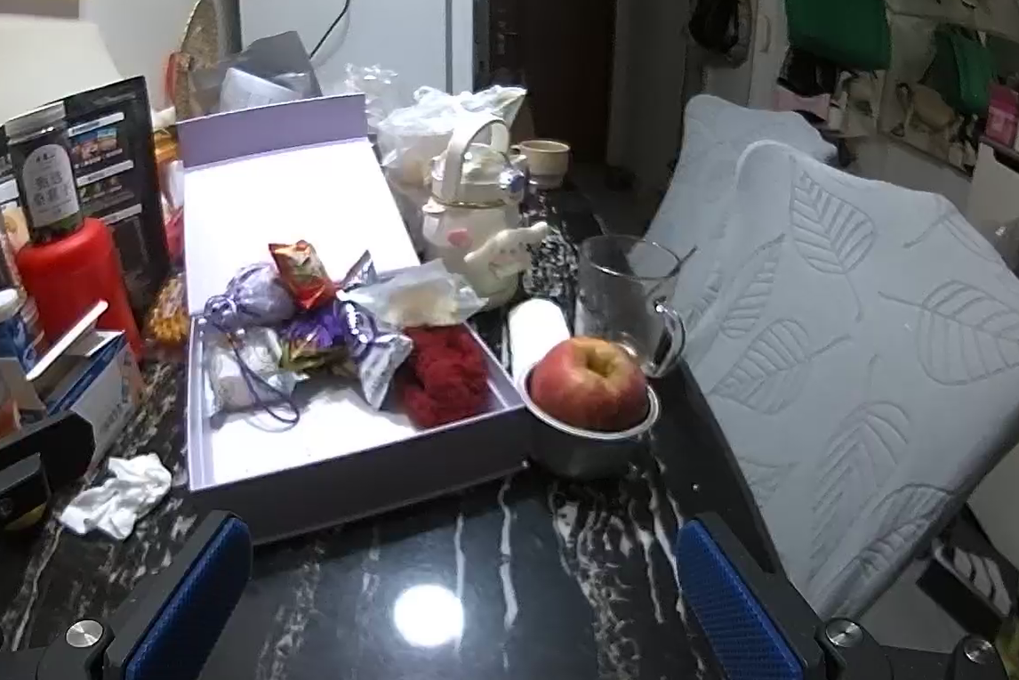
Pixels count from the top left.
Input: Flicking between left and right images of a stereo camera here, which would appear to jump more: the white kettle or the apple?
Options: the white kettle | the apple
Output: the apple
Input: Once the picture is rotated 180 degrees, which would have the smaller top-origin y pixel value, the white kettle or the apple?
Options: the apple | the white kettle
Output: the apple
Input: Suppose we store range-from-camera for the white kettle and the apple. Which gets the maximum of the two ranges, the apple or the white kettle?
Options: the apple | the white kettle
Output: the white kettle
